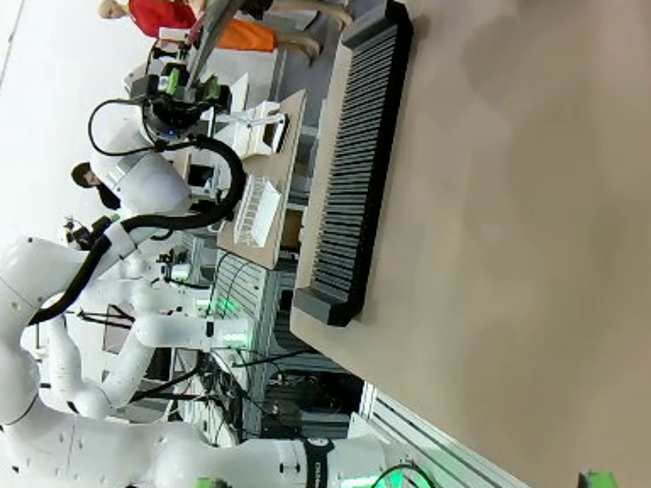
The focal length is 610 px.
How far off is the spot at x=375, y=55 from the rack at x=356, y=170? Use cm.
18.4

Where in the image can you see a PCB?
not found

